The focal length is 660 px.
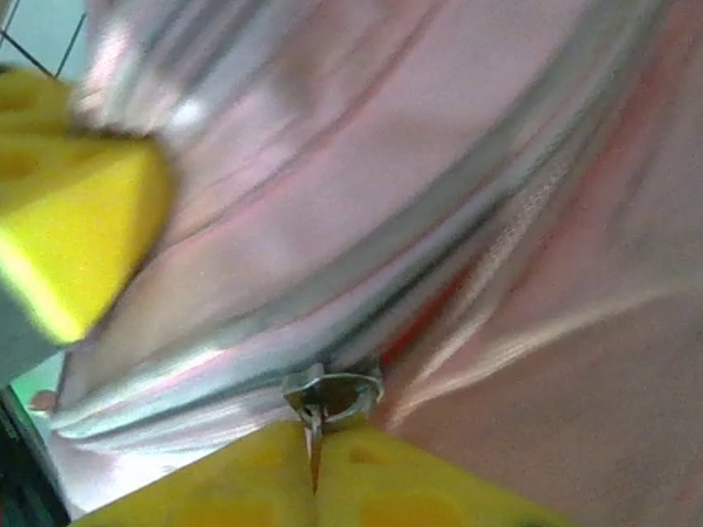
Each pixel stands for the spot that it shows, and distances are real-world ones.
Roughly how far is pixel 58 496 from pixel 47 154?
1.204 feet

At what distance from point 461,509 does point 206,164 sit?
7.6 centimetres

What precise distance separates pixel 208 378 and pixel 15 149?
0.05 m

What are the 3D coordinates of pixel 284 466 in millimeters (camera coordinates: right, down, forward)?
(-8, 24, 78)

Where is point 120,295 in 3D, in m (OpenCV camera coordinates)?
(-0.045, 0.006, 0.125)

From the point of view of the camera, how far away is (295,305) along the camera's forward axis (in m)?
0.10

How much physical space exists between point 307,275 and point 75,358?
2.11 inches

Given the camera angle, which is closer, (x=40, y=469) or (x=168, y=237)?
(x=168, y=237)

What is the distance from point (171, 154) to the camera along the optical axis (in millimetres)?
121

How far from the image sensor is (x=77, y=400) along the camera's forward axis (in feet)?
0.39

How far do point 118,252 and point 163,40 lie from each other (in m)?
0.04

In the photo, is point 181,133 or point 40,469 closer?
point 181,133

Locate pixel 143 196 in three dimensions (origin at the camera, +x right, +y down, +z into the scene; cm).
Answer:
(-3.9, -1.3, 12.1)

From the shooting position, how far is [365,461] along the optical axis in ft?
0.26

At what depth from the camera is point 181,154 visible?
0.12 m

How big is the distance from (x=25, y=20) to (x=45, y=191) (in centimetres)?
47.6

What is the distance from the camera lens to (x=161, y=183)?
0.12m

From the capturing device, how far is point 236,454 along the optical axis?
0.08 metres

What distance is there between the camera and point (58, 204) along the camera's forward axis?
0.11 metres

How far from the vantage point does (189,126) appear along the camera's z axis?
0.12 metres
